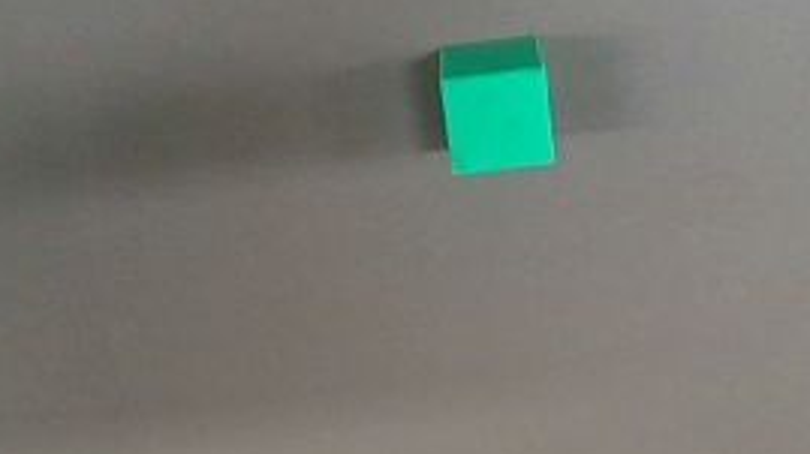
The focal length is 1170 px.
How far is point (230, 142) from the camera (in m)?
0.425
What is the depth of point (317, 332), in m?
0.458
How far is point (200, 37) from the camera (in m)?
0.408
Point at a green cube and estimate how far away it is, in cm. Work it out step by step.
Pixel: (495, 85)
Edge pixels: (489, 44), (505, 169)
Span in the image = sqrt((505 - 489)^2 + (169 - 44)^2) = 126 px
Physical span: about 4.3 cm
Distance = focal length * physical span / span in the image = 1170 * 4.3 / 126 = 39.9 cm
